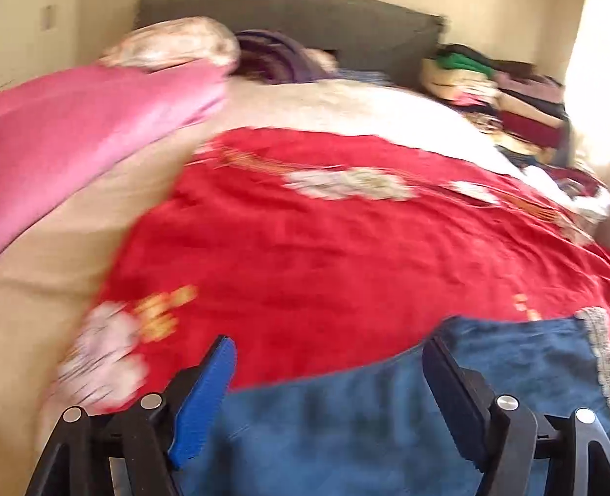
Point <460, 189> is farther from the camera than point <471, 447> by 479 mm.
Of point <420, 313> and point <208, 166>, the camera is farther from point <208, 166>.
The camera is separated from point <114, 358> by 204 mm.
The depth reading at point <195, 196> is 377 mm.
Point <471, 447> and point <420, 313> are 242 mm apart.
